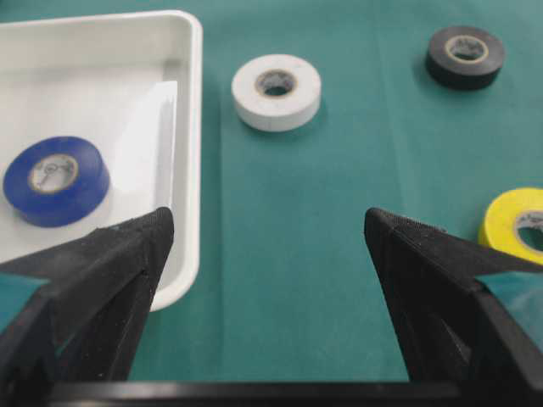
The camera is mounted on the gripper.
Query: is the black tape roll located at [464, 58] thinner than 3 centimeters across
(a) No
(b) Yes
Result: a
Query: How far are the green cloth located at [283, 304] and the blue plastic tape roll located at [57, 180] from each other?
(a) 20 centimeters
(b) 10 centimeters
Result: a
